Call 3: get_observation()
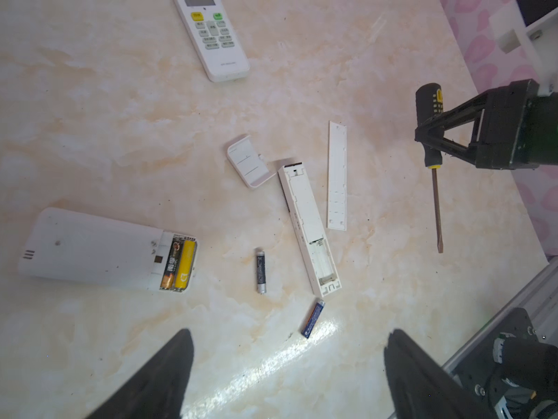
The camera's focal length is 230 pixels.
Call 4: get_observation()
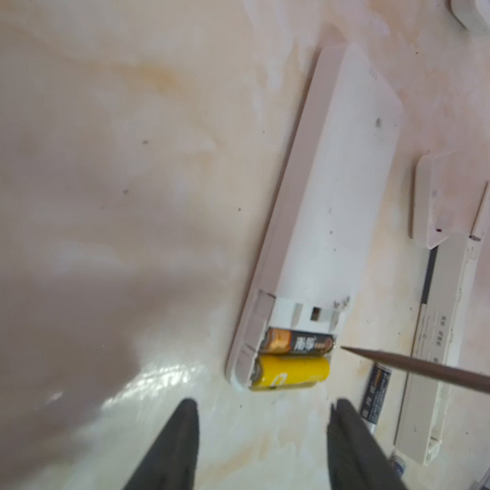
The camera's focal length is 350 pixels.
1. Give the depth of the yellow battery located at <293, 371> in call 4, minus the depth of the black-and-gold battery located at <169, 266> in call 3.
-9.0 cm
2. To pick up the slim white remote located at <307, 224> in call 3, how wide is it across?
3.5 cm
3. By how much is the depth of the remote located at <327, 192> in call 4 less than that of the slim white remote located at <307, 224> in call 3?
14.8 cm
